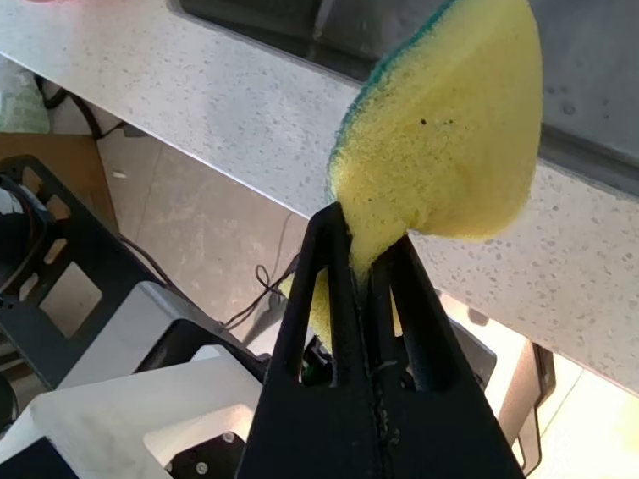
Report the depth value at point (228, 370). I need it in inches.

Approx. 17.6 inches.

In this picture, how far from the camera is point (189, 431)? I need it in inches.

Approx. 13.7 inches.

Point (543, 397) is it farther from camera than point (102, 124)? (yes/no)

No.

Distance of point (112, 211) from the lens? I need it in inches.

Approx. 67.5 inches.

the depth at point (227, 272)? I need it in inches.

Approx. 60.2 inches.

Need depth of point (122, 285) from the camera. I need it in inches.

Approx. 19.8 inches.

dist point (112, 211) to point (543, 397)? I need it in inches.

Approx. 52.9 inches.

